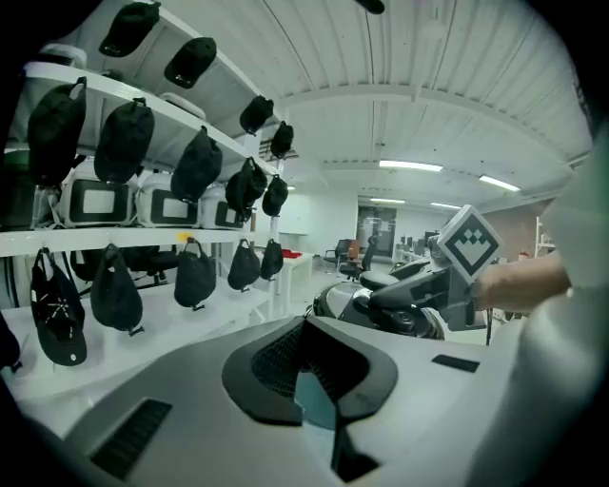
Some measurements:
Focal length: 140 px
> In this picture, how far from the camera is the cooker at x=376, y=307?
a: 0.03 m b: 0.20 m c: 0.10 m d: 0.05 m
b
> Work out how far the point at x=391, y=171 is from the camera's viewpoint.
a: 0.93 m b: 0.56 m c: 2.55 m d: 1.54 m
c
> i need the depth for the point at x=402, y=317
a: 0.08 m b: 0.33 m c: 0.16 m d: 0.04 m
c
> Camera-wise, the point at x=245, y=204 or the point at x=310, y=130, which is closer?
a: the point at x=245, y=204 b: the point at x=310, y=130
a
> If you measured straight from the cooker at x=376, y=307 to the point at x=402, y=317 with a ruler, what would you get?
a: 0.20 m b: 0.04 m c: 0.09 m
b
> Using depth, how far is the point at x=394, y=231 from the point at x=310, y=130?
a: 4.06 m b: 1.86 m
a
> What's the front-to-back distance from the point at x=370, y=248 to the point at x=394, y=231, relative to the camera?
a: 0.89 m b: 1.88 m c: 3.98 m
b
